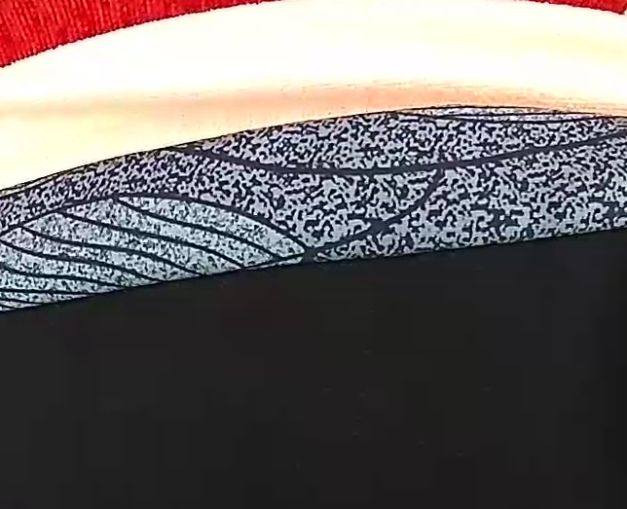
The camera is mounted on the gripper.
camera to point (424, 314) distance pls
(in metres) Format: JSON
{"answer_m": 0.122}
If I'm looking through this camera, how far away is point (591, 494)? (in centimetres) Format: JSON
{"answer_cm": 10.1}
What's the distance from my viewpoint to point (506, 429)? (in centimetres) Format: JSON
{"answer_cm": 10.9}
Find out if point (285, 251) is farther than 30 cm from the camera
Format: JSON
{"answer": false}
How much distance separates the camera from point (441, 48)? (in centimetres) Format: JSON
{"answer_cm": 15.1}
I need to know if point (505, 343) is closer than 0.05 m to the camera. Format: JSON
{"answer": false}
